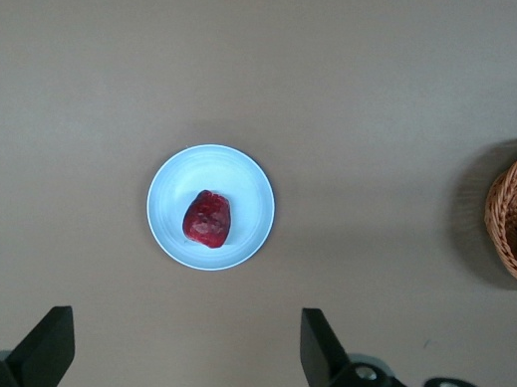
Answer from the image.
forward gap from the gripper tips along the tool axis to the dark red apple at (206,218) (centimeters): 38.0
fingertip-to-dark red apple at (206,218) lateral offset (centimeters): right 0.3
